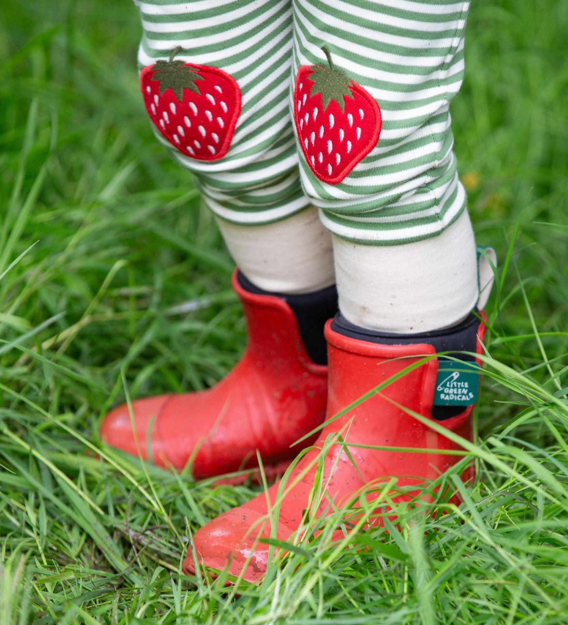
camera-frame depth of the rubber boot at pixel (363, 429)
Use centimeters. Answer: 53.5
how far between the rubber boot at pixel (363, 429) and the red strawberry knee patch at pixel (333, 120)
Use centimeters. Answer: 16.1
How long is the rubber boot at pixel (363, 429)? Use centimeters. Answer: 20.0
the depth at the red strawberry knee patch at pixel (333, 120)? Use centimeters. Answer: 48.0
